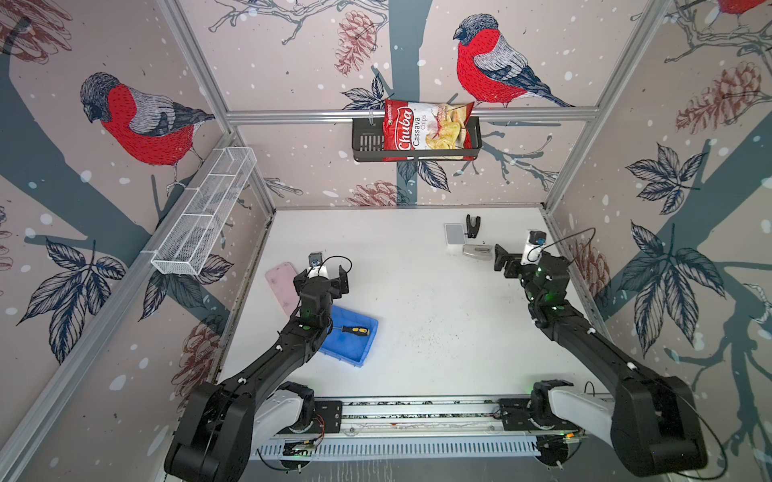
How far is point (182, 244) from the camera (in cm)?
72.0
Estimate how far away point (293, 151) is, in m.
1.072
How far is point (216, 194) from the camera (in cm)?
84.5
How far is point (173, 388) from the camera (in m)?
0.744
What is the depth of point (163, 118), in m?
0.727
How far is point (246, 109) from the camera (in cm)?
94.7
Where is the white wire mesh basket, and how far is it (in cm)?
(205, 205), 80.9 cm
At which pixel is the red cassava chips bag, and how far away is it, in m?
(409, 125), 0.892 m
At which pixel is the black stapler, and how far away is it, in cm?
(472, 230), 113.1 cm
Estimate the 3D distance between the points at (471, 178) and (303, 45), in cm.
73.8
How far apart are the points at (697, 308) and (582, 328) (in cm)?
33.2
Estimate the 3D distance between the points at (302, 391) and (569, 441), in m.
0.650
